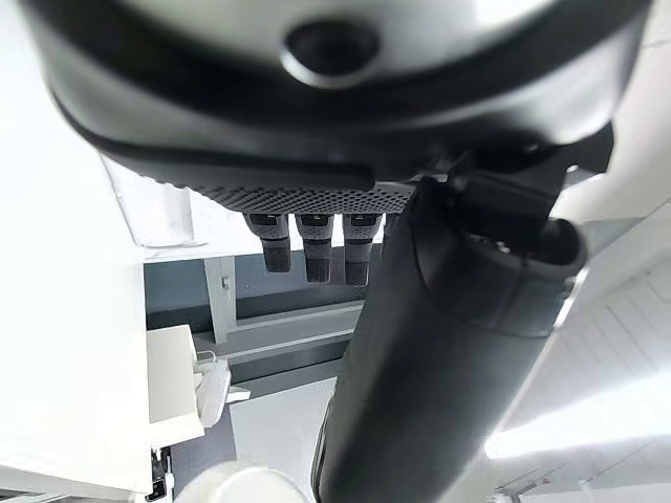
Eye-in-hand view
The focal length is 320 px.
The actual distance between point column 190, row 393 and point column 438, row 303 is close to 919 millimeters.
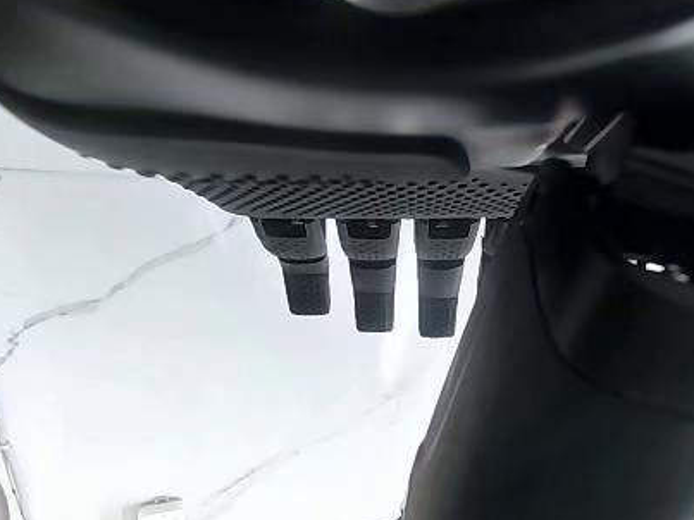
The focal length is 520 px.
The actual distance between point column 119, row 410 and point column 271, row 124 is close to 776 millimeters.
